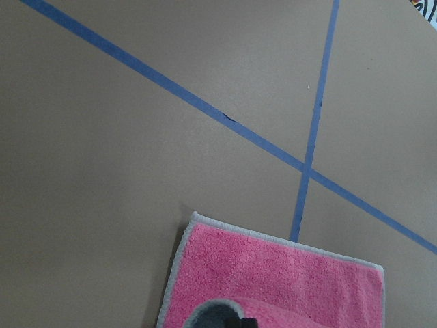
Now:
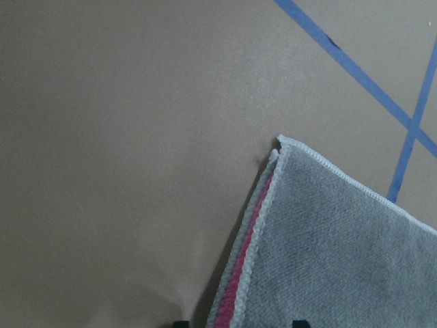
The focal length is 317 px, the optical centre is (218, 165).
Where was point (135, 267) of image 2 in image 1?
[87, 320]
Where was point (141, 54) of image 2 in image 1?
[76, 156]
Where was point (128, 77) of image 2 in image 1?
[67, 175]
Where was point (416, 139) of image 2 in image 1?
[310, 178]
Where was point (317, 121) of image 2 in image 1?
[224, 180]
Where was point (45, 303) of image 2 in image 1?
out of view
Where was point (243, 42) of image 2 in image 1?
[156, 132]
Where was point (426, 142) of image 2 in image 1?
[319, 179]
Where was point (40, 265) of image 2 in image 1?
out of view
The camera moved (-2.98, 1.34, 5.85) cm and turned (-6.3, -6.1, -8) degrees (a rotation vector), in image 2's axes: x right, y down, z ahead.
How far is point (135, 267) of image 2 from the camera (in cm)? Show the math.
Match in image 1: (87, 320)
Lens distortion: small
Corrected for the turn = (87, 320) rotated by (6.3, 6.1, 8) degrees = (113, 258)
Shift in x = 113 - 135 = -22 px
Pixels from centre = 113 - 218 = -105 px
Depth = (focal length * move right - pixels from centre * move ahead) / shift = (317 * (-2.98) - (-105) * 5.85) / (-22) = (-944.66 - (-614.25)) / (-22) = -330.41 / (-22) = 15.0 cm
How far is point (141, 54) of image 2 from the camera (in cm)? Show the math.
Match in image 1: (76, 156)
Lens distortion: small
Corrected for the turn = (76, 156) rotated by (6.3, 6.1, 8) degrees = (118, 105)
Shift in y = 105 - 54 = 51 px
Pixels from centre = 105 - 165 = -60 px
Depth = (focal length * move down - pixels from centre * move ahead) / shift = (317 * 1.34 - (-60) * 5.85) / 51 = (424.78 - (-351)) / 51 = 775.78 / 51 = 15.2 cm
